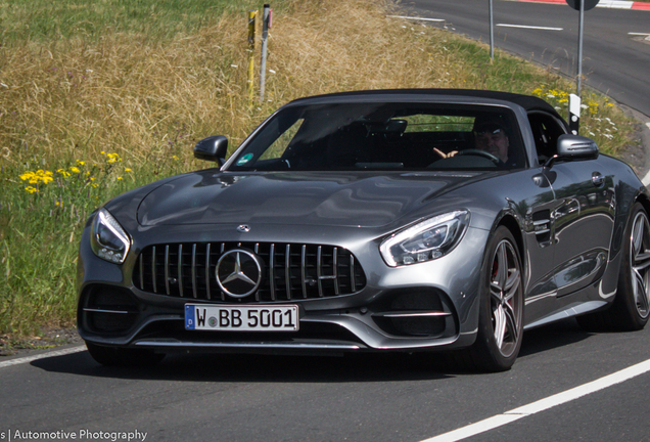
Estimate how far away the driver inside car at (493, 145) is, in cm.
1311.7
